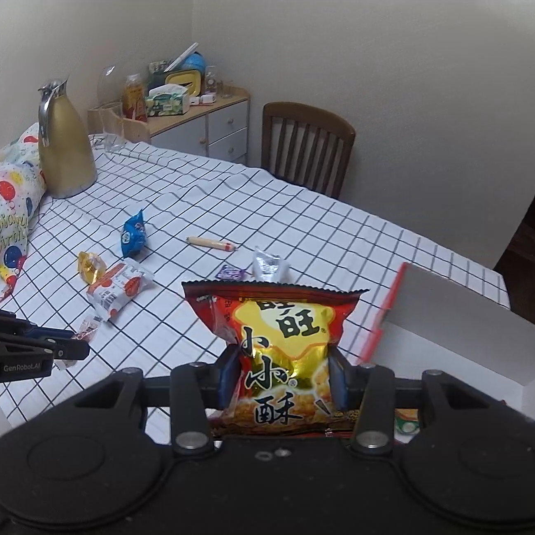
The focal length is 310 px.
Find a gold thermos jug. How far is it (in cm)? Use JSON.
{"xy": [64, 147], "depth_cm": 52.1}
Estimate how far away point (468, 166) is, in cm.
100.1
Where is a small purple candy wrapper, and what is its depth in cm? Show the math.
Location: (229, 272)
Opposite edges: (218, 272), (246, 273)
Size in the image = √((246 - 218)² + (273 - 272)²) = 28 px
Physical size ≈ 4.2 cm
Depth = focal length × physical size / size in the image = 310 × 4.2 / 28 = 46.5 cm
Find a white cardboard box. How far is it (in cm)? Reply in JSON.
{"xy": [430, 324], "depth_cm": 39.0}
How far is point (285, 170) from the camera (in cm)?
135.4
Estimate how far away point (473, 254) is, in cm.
122.4
